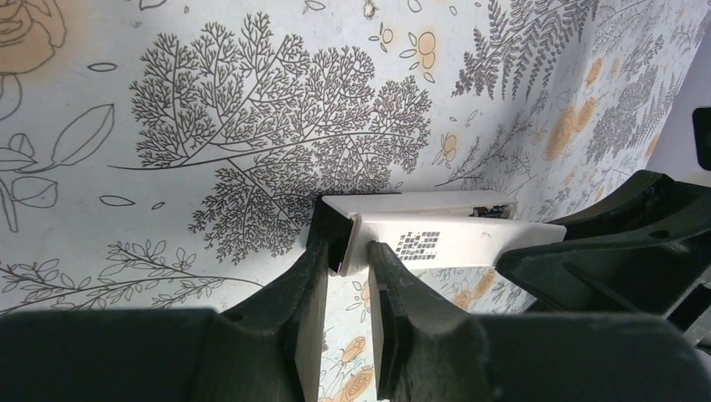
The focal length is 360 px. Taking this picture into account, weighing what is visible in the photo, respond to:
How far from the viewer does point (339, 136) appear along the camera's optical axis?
149mm

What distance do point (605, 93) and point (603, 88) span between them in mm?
13

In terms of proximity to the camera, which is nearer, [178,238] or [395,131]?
[178,238]

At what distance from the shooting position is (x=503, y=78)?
210 millimetres

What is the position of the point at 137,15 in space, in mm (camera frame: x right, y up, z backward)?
(-56, 48, -91)

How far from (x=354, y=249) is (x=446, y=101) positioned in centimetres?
9.4

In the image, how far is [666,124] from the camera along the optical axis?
1.786 feet

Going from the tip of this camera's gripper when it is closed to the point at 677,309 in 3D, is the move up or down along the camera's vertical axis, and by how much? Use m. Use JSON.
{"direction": "down", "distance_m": 0.037}

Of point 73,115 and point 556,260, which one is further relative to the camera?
point 556,260

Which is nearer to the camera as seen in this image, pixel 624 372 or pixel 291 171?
pixel 624 372

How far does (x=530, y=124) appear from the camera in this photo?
25.5 cm

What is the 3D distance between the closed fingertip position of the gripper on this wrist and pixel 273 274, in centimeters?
3.7

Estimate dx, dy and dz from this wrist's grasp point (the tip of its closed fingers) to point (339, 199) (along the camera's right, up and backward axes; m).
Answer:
(-0.005, 0.021, -0.005)

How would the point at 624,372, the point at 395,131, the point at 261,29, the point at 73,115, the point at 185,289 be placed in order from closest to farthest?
the point at 624,372 → the point at 73,115 → the point at 261,29 → the point at 185,289 → the point at 395,131

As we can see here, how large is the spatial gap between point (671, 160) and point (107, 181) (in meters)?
0.736

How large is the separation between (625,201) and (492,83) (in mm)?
112

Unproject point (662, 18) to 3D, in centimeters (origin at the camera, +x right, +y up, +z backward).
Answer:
(29.5, 17.9, -34.4)

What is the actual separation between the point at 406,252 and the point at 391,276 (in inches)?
2.45

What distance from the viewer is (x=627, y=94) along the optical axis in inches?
14.54

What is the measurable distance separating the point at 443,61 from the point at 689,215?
0.148m

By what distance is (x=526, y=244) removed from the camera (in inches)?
8.17

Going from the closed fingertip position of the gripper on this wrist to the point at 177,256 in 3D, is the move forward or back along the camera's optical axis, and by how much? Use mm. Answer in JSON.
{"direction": "back", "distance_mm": 25}

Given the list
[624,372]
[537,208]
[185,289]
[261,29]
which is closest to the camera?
[624,372]

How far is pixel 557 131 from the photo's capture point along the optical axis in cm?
29.0

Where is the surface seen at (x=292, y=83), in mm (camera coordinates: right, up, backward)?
(-23, 43, -126)

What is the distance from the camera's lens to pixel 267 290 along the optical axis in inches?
3.60

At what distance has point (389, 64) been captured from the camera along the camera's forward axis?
15.1cm
